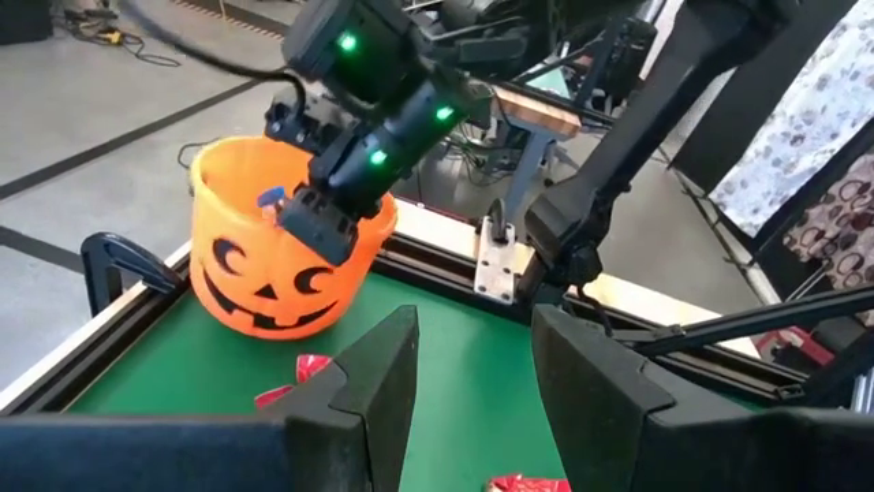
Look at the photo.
Q: Which way should I jog the tool to line it up with the orange bucket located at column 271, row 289, left or right? Tell me briefly.
A: Confirmed: left.
Q: If we only count the gripper's forward direction, how far is the orange bucket from the fingertips? Tell me briefly.
A: 8.4 inches more.
